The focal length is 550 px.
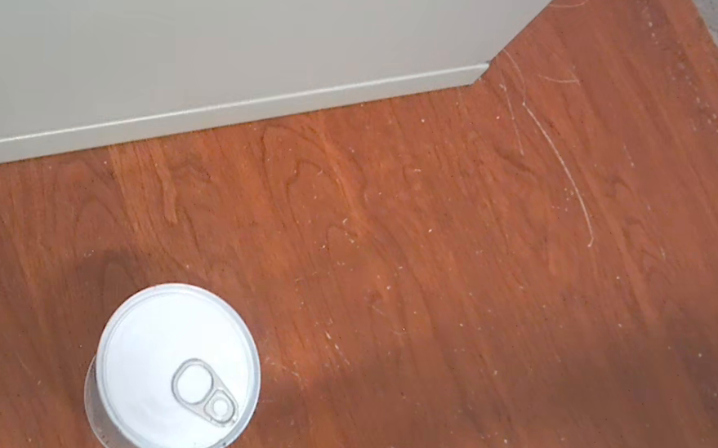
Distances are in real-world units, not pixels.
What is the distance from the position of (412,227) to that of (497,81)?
0.511 ft

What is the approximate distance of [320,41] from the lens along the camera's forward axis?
1.118 ft

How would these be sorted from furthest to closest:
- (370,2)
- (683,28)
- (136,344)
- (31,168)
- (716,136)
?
(683,28) > (716,136) > (370,2) > (31,168) > (136,344)

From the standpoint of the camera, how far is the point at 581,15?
59.0 centimetres

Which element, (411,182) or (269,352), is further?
(411,182)

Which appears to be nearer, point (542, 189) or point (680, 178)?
point (542, 189)

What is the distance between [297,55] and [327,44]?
1.8 cm

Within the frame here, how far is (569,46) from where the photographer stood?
1.856 ft

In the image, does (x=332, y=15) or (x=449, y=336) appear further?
(x=449, y=336)

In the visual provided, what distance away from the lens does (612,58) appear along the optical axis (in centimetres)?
58.6

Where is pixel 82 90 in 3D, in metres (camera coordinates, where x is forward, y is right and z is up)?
(0.269, -0.140, 0.065)

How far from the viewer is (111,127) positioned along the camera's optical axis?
30.4 cm

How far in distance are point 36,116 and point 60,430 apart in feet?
0.51

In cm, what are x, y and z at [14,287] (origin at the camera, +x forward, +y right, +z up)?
(25.5, -18.0, -2.8)

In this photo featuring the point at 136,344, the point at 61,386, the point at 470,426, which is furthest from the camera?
the point at 470,426

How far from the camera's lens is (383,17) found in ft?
1.15

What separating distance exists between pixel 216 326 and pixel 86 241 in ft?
0.34

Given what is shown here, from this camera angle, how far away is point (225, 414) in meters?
0.23

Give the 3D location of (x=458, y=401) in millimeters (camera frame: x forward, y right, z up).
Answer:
(371, 60, -107)

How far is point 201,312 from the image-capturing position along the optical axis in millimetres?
241

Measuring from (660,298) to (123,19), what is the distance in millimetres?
434

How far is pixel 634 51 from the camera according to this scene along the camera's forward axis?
0.60m

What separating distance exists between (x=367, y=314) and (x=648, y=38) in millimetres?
400
